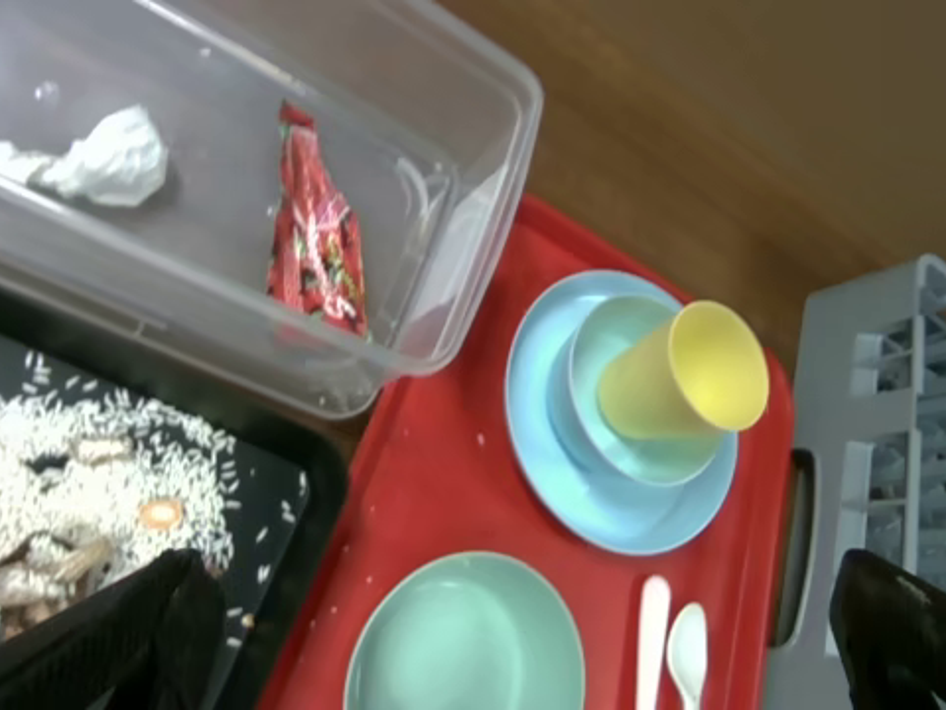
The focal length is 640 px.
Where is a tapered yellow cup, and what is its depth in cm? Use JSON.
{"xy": [680, 387], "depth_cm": 34.0}
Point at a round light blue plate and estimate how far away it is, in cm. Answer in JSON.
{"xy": [637, 519], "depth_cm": 41.6}
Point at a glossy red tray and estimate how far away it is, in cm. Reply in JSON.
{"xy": [440, 501], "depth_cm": 36.0}
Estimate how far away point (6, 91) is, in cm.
31.3
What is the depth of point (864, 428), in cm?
46.2
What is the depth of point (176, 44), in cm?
35.9
